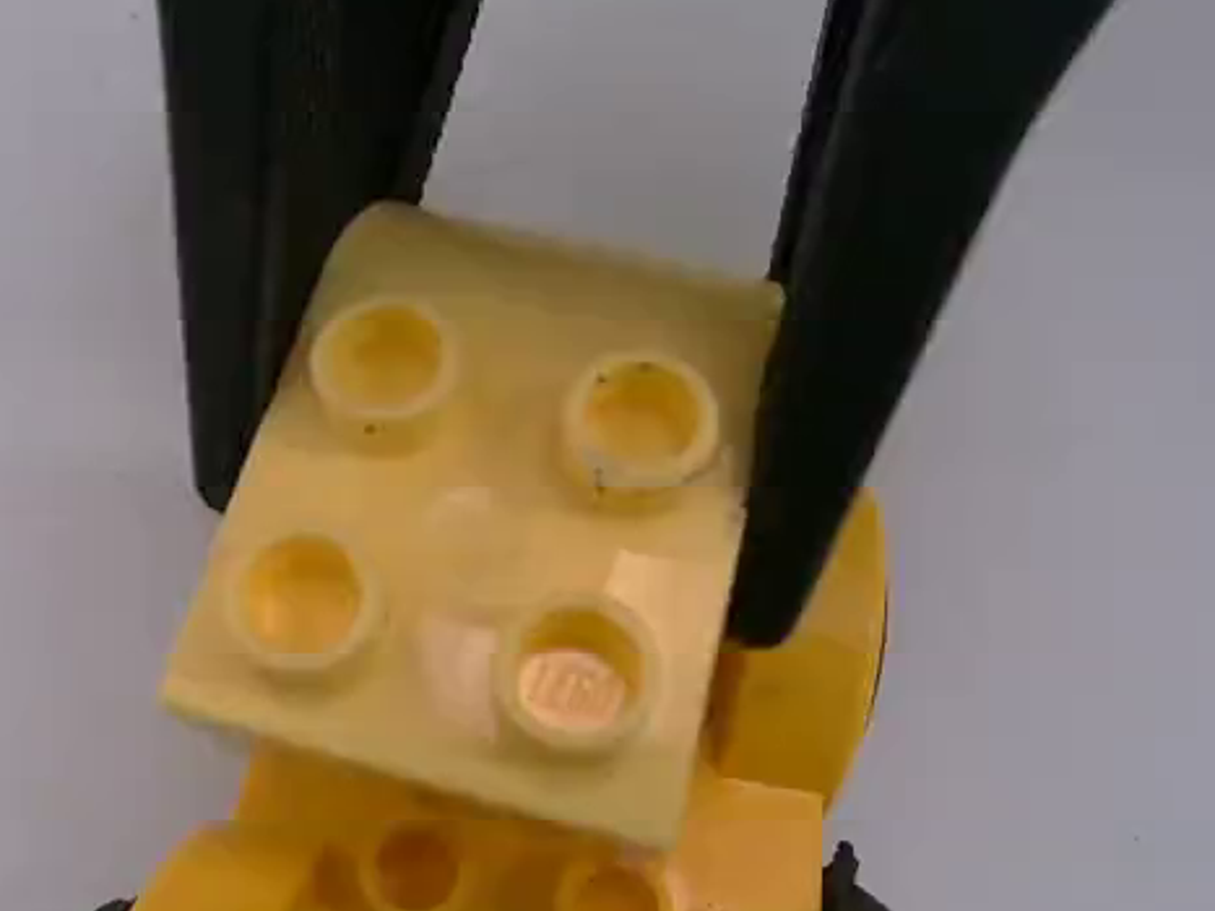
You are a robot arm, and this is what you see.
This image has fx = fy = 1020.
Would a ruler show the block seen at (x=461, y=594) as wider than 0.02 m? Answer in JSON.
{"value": true}
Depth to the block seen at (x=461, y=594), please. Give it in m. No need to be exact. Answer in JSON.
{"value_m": 0.07}
